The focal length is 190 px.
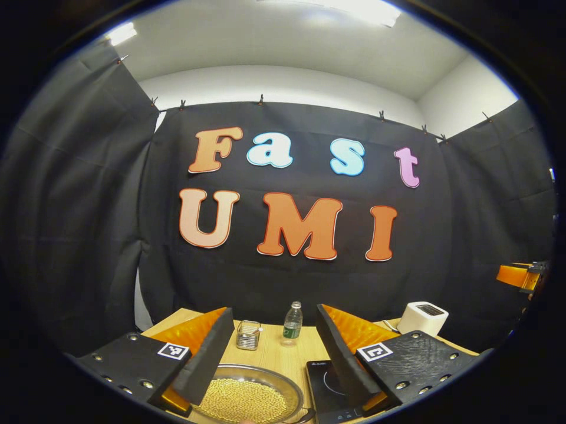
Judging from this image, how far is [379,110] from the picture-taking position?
1.007m

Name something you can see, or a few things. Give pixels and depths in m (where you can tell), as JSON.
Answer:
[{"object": "water bottle", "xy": [293, 324]}, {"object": "white toaster", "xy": [423, 318]}, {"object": "induction cooktop", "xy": [329, 383]}, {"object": "small metal basket", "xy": [248, 335], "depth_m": 0.502}, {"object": "pot", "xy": [249, 399]}, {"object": "wooden table", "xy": [273, 353], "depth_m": 0.464}]

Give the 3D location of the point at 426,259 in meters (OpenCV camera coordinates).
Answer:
(0.720, 0.259, 0.711)

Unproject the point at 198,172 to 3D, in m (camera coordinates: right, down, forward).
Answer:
(-0.419, -0.228, 0.854)

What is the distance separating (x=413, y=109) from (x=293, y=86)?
96.0cm

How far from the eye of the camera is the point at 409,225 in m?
0.784

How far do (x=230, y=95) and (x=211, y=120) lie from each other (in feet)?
0.963

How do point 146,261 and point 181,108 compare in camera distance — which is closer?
point 146,261

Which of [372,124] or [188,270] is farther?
[372,124]

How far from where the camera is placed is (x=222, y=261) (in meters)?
0.817

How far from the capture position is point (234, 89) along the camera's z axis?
3.203ft

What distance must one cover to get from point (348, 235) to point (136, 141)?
125.2 centimetres

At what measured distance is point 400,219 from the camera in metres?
0.806

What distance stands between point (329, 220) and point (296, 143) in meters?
0.466

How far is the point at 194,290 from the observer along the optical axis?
0.798 meters

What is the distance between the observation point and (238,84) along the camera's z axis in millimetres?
983

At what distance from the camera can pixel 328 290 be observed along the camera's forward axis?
817 mm

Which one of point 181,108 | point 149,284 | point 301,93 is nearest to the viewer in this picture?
point 149,284
